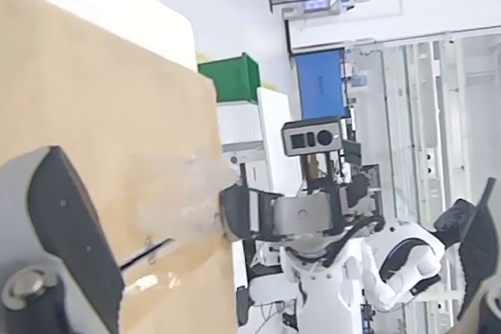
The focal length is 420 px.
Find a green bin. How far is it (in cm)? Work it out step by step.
Location: (234, 77)
Endpoints: (226, 59), (236, 101)
Size in the image = sqrt((236 - 226)^2 + (101 - 59)^2) = 43 px
Actual size: about 21.5 cm
Distance from the camera = focal length * actual size / size in the image = 420 * 21.5 / 43 = 210.0 cm
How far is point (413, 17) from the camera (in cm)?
525.4
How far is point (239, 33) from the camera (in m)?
3.951
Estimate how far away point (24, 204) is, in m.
0.085
